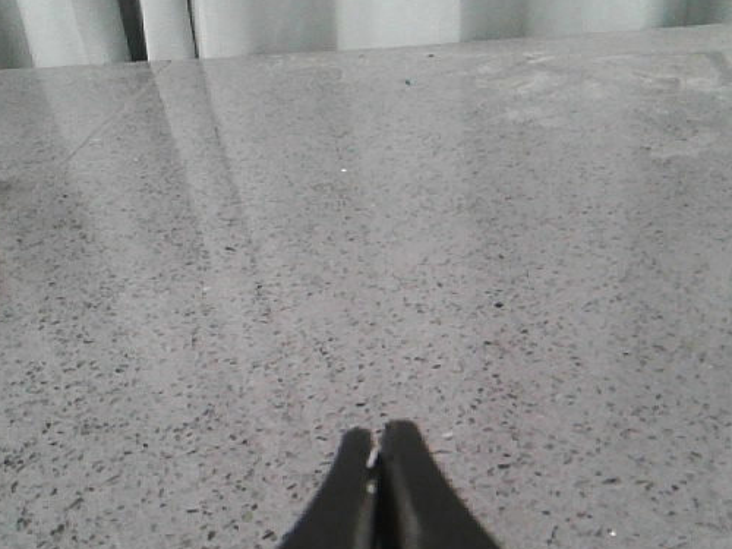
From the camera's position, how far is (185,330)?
0.28 metres

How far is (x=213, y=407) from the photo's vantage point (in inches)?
9.24

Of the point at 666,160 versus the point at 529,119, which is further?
the point at 529,119

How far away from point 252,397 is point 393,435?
13.6 cm

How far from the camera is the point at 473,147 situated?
1.379 feet

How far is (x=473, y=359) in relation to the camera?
24.6cm

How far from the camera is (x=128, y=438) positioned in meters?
0.23

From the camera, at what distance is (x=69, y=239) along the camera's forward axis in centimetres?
35.2

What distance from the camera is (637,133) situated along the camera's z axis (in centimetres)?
41.7

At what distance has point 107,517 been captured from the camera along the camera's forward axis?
7.81 inches

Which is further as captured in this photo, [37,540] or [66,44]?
[66,44]

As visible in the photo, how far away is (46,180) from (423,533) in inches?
15.65

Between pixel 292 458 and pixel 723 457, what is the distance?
4.80 inches

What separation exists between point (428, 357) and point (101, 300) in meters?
0.14

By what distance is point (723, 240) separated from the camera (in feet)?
1.00

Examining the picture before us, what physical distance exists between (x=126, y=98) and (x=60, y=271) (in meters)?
0.27

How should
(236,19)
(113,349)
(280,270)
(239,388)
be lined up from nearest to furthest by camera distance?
(239,388) → (113,349) → (280,270) → (236,19)

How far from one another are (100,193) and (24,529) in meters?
0.24

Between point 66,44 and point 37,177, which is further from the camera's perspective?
point 66,44

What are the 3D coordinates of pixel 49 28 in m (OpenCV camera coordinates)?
(-0.277, -0.215, 0.644)

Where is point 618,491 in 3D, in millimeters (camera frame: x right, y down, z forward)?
(68, 58, 192)

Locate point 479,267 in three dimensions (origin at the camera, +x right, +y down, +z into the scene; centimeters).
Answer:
(4.7, -0.3, 30.0)

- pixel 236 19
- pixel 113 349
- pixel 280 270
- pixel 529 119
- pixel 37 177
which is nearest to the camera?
pixel 113 349
